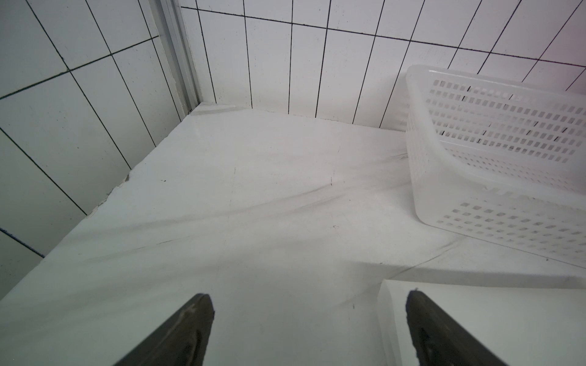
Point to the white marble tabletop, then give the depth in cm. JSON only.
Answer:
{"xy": [254, 190], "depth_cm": 25.6}

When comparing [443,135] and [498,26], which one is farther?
[443,135]

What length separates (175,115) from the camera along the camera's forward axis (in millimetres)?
409

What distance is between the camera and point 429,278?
20.2 cm

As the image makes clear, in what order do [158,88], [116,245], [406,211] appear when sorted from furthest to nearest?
[158,88]
[406,211]
[116,245]

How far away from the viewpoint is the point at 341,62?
341 millimetres

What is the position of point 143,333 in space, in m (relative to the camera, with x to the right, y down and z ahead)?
(-0.116, 0.105, 0.152)

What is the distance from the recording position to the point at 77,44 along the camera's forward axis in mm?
254

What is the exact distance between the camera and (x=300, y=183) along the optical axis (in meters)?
0.272

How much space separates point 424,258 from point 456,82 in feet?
0.952

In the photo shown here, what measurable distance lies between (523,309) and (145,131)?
540mm

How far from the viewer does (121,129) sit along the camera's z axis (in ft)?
1.042

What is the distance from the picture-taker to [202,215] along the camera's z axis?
224 mm

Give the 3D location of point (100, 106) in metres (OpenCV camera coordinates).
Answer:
(-0.281, -0.101, 0.290)

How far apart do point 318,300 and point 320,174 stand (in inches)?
6.03

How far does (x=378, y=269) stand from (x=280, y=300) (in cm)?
9.9

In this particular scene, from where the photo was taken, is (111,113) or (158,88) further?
(158,88)

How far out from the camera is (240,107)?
391 mm
